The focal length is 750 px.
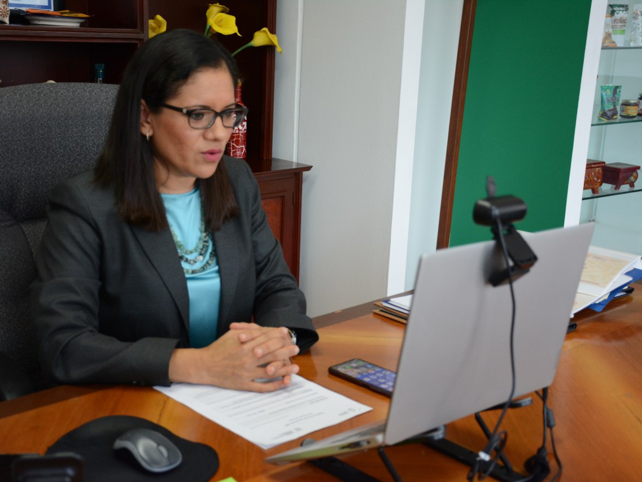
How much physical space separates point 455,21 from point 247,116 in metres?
0.92

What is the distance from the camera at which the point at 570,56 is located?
2538 mm

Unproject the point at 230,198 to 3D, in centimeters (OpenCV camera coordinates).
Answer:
(-19, -9, 159)

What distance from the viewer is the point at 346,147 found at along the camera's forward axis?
9.14 ft

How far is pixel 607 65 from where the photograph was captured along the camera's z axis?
10.2 feet

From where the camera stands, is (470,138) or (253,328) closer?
(253,328)

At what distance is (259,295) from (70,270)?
433mm

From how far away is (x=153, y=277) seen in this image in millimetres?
1438

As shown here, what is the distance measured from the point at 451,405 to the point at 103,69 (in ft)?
6.97

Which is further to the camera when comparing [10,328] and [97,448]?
[10,328]

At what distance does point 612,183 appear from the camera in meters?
3.42

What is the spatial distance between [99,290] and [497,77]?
69.2 inches

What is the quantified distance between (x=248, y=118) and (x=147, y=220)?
1.75 m

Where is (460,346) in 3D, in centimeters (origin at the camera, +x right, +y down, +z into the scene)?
(16, 12, 88)

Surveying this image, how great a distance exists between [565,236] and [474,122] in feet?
6.23

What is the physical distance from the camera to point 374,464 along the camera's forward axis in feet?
3.32

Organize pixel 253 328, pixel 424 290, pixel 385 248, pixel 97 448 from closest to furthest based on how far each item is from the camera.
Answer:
pixel 424 290 < pixel 97 448 < pixel 253 328 < pixel 385 248

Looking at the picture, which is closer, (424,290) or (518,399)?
(424,290)

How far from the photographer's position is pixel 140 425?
3.47ft

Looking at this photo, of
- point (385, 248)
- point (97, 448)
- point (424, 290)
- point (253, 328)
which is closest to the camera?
point (424, 290)

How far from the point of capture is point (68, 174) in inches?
60.7

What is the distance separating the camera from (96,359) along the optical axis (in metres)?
1.23

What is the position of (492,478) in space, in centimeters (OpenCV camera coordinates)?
(23, 31, 99)
